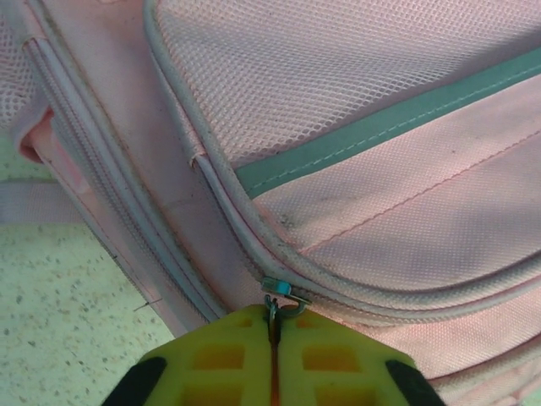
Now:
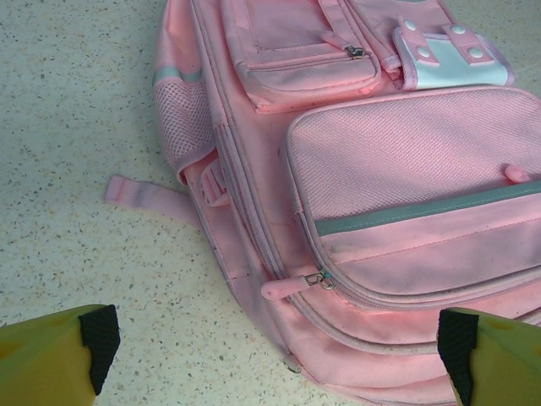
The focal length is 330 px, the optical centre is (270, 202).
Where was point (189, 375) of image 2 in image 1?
hidden
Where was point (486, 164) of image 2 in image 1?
out of view
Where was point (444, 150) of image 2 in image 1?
out of view
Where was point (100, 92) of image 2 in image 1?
out of view
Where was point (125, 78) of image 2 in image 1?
out of view
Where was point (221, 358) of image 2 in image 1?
hidden
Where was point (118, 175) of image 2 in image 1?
out of view
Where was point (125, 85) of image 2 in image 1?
out of view
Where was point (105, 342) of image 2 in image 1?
on the gripper
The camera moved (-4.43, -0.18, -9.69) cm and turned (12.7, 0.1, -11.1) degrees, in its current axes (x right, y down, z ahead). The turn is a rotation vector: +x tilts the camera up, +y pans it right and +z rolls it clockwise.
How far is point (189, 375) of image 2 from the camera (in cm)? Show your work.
Match in image 1: hidden, so can't triangulate
Depth ≈ 26.6 cm
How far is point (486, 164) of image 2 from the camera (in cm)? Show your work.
Match in image 1: out of view, so can't triangulate
Depth ≈ 24.4 cm
